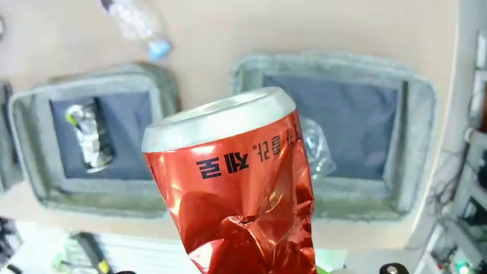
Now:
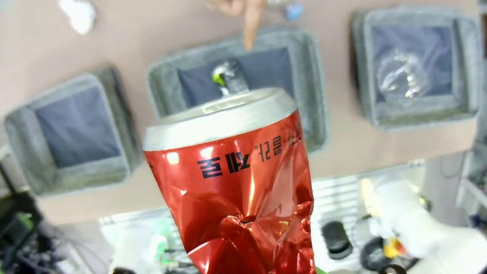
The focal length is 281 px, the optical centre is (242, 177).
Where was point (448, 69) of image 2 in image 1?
[384, 146]
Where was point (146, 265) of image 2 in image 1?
[38, 271]
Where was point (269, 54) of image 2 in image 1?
[131, 97]
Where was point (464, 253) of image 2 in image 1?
out of view
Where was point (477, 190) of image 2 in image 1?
[437, 268]
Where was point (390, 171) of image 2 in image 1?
hidden
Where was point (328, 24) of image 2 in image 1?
[206, 67]
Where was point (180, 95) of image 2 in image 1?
[51, 125]
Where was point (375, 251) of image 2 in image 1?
out of view
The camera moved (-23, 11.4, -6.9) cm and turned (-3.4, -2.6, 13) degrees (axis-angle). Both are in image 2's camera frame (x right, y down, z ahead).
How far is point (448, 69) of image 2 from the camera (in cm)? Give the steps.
In image 1: (384, 146)
Lens distortion: too large to triangulate
Estimated depth ≈ 46.7 cm
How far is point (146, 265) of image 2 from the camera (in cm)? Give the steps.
In image 1: (38, 271)
Lens distortion: too large to triangulate
Estimated depth ≈ 77.5 cm
